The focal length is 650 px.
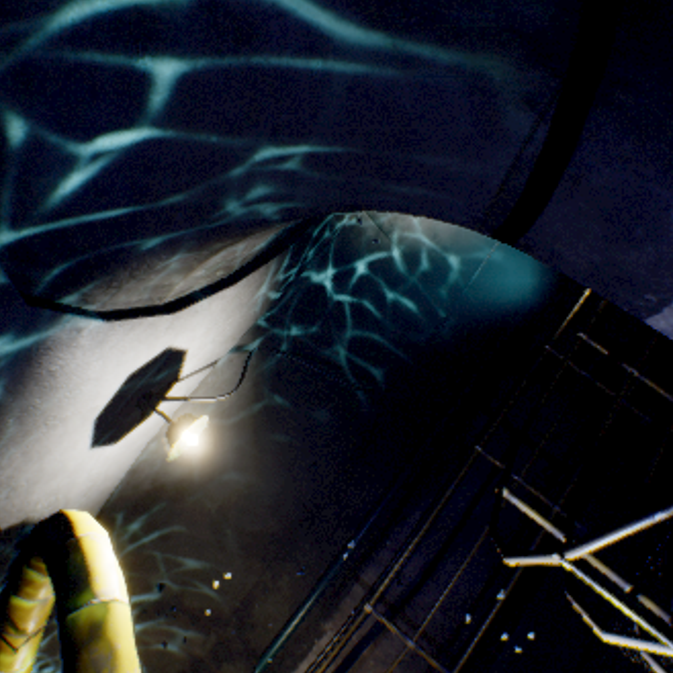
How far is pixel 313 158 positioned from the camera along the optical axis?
3141mm

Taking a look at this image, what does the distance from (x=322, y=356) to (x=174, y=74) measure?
538 centimetres

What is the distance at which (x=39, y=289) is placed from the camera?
11.3ft

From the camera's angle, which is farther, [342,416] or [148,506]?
[342,416]

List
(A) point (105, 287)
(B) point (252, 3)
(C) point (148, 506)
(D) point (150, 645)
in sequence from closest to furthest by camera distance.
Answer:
(B) point (252, 3) < (A) point (105, 287) < (C) point (148, 506) < (D) point (150, 645)

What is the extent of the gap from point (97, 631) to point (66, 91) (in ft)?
10.5

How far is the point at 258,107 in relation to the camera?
2.80m

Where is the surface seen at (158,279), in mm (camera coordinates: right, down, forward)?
(-1163, -383, 4313)

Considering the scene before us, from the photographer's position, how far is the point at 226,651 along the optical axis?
832 cm

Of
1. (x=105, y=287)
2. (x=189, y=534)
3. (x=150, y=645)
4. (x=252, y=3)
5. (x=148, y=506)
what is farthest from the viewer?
(x=150, y=645)

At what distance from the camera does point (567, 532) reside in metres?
4.12

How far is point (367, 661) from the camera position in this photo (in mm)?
7684

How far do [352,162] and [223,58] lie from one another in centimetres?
84

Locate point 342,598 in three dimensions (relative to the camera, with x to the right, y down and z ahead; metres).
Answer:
(0.08, 3.00, 7.71)

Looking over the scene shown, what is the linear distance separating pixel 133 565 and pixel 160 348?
3.57 m

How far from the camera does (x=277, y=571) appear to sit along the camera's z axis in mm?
7784

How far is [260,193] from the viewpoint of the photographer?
11.3ft

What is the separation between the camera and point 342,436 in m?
7.87

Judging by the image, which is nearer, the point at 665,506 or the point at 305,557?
the point at 665,506

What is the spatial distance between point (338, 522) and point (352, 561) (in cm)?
47

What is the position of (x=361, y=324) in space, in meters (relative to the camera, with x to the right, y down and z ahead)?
(0.31, -0.16, 8.04)

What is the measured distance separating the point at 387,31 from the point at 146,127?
1084 millimetres
